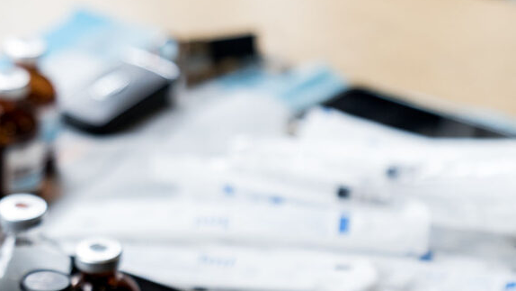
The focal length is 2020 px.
sensor-to-spot at 387,67 distance ... 1.218 m
the plastic syringe wrapper at 252,222 vs the spot at 78,56 farther ... the spot at 78,56
the black electronic device at 410,115 depth from viewpoint ... 1.131 m
